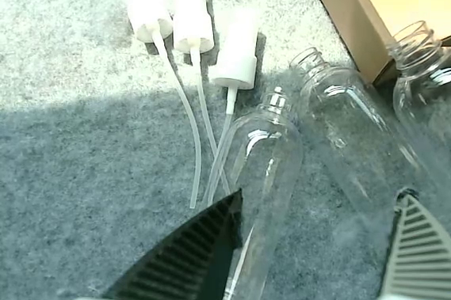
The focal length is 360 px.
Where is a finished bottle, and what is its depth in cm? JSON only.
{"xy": [351, 127], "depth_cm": 20.0}
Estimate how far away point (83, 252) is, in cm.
20.3
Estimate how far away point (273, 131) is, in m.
0.208
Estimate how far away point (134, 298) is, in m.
0.082
